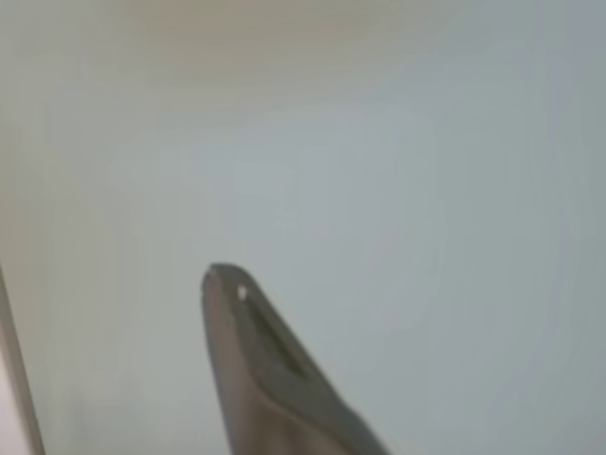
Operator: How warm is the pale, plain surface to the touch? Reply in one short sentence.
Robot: I can't tell its temperature from a photo.
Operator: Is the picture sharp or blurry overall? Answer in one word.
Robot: Blurry
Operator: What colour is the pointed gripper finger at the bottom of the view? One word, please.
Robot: Grey
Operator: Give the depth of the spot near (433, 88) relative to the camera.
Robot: 0.289m
